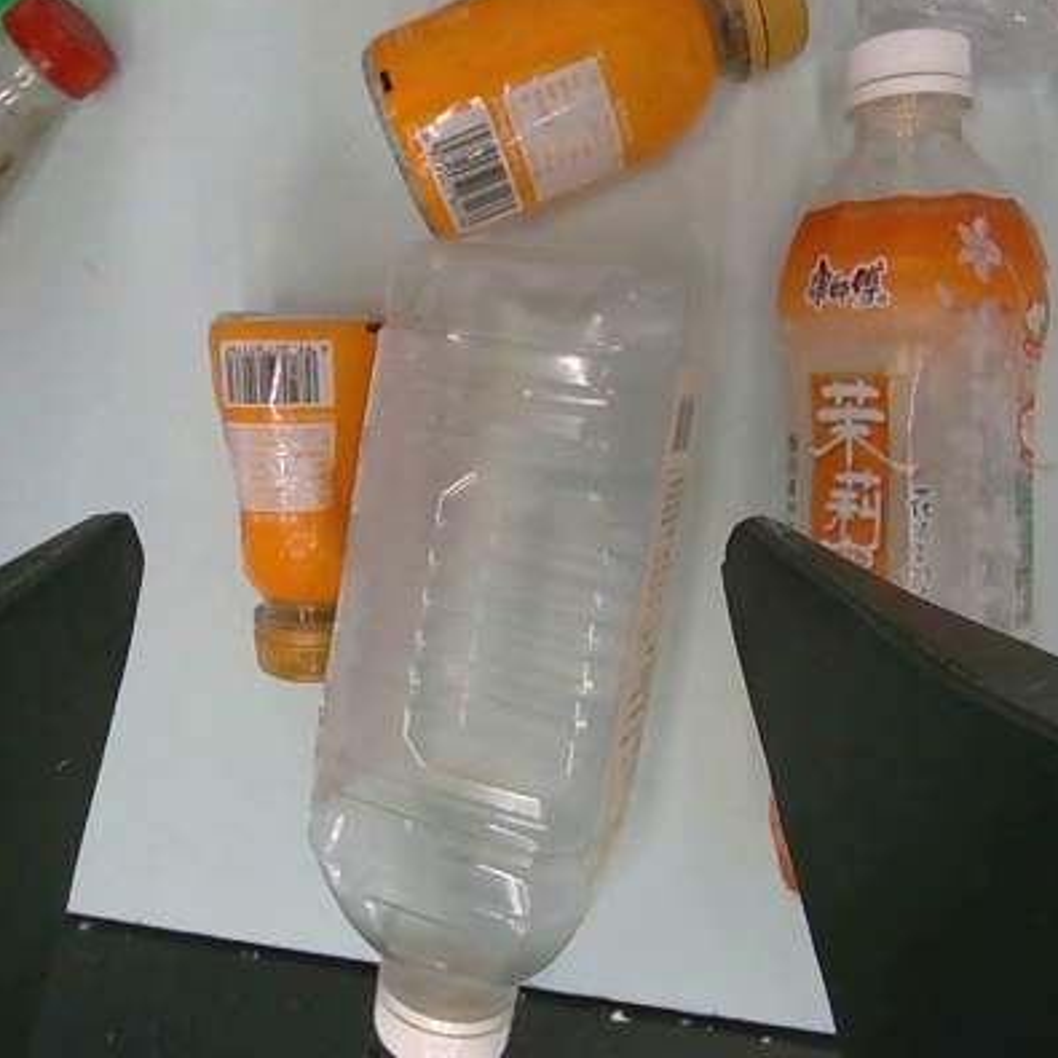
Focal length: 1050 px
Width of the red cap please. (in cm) 2.6
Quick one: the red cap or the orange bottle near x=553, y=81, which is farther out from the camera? red cap
